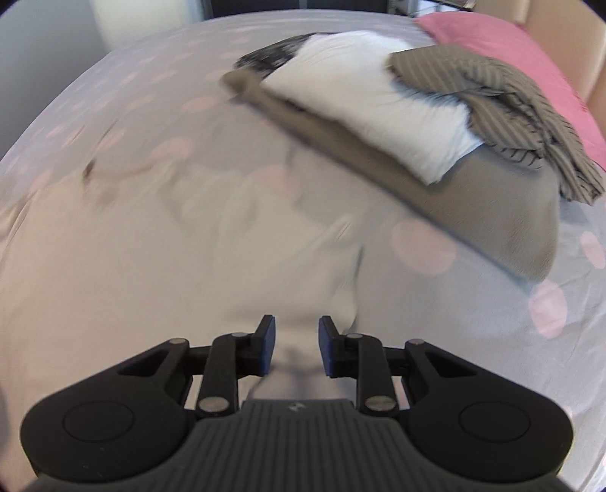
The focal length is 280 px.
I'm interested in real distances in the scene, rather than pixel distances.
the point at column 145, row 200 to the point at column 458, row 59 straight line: 16.5 inches
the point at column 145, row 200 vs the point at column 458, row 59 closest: the point at column 458, row 59
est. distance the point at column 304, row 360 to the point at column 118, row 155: 17.1 inches
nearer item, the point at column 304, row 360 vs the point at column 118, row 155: the point at column 304, row 360
